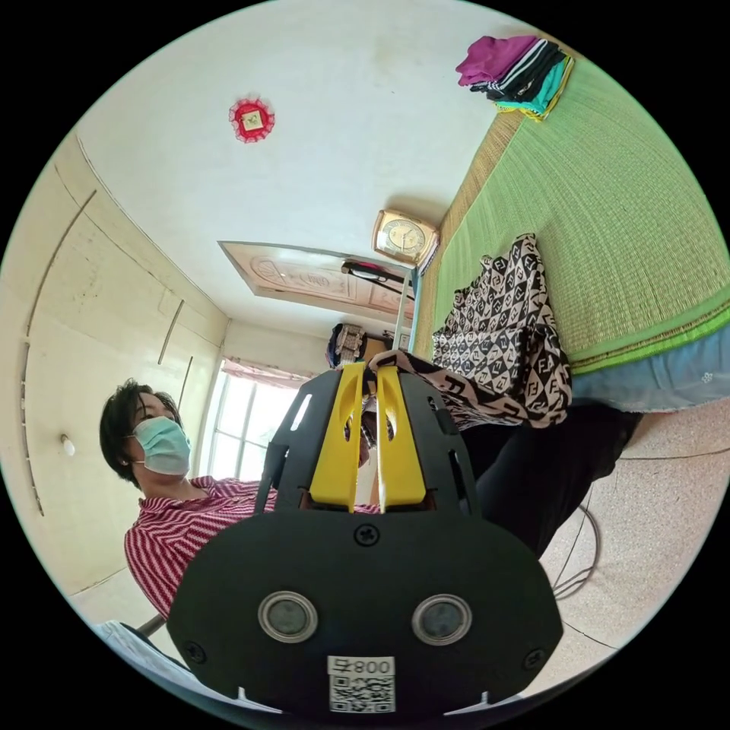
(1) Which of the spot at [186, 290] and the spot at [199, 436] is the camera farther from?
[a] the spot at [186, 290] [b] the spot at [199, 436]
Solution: b
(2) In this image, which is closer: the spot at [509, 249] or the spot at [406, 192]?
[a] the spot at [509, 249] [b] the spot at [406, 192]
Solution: a
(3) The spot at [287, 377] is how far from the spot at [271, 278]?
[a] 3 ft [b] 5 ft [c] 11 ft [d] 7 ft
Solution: b
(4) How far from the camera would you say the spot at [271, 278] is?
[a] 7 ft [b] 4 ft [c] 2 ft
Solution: a
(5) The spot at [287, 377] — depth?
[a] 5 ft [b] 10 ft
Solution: b
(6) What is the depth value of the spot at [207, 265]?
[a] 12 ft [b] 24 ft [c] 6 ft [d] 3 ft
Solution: c
